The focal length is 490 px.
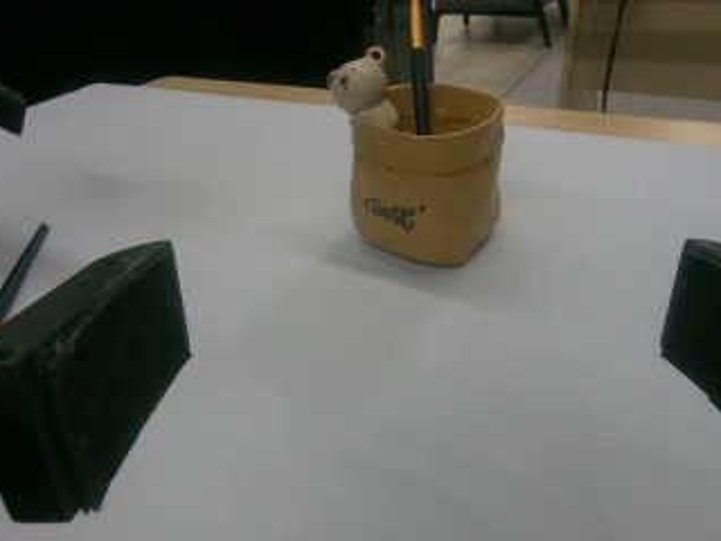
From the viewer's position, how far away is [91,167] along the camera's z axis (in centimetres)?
43.3

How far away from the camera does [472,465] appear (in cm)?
17.3

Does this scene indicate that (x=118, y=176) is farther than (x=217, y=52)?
No

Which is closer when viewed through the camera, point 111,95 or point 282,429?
point 282,429

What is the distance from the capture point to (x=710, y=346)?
7.8 centimetres

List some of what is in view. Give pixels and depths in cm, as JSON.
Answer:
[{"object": "tan pouch-shaped cup", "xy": [426, 185], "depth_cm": 23.5}]

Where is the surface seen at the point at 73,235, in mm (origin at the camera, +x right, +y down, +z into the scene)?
(-195, -24, 344)

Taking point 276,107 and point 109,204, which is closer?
point 109,204

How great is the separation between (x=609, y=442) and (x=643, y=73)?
4.875ft

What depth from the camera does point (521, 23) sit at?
3551 mm

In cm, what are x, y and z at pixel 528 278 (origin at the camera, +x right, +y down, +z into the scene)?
(8.7, 0.4, 24.9)

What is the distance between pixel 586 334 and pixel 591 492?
75 millimetres

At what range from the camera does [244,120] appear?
19.20 inches

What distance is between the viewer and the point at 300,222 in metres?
0.32

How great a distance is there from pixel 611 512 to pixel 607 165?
0.26m

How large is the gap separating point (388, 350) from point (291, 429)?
0.06 meters

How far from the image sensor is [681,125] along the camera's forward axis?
0.42m

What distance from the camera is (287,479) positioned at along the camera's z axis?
0.589 ft
